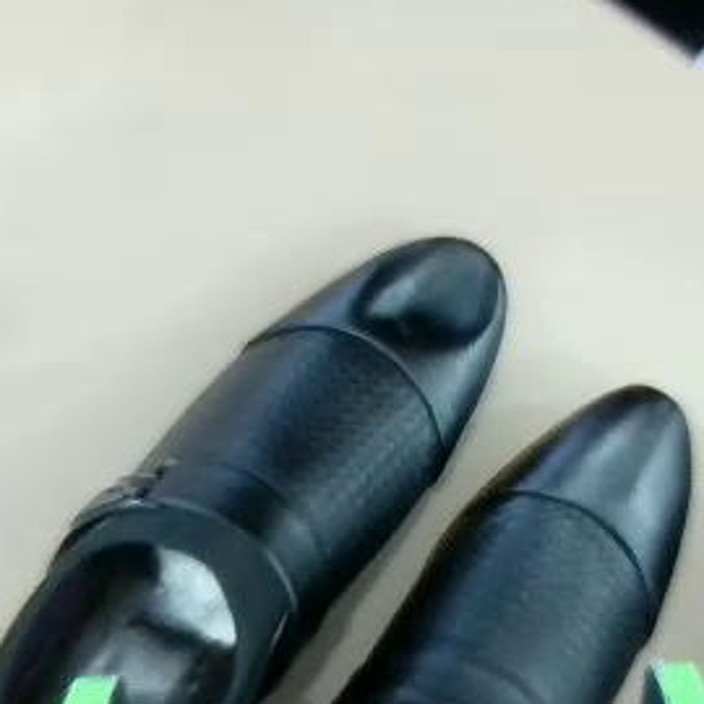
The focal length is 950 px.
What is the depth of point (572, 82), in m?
0.408
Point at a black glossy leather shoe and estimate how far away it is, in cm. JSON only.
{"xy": [196, 574], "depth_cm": 25.4}
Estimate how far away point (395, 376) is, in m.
0.321
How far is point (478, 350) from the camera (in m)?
0.339
